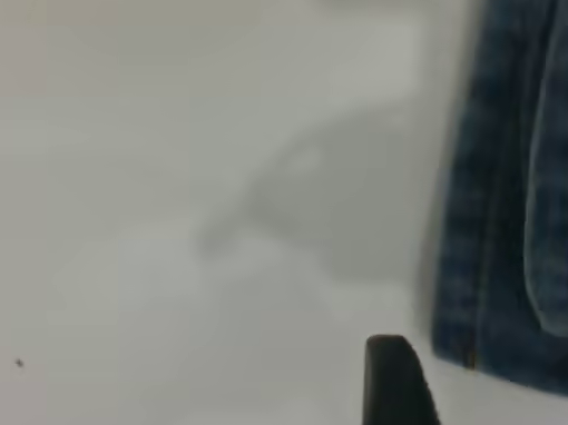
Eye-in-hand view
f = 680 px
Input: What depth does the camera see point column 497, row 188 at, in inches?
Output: That's 9.5in.
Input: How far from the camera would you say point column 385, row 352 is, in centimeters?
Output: Somewhere near 11.7cm.
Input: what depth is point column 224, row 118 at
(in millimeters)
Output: Maybe 263mm.
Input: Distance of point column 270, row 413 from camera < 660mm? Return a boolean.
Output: True
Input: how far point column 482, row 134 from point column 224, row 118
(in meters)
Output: approx 0.095m
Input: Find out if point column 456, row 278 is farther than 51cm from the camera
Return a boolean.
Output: False
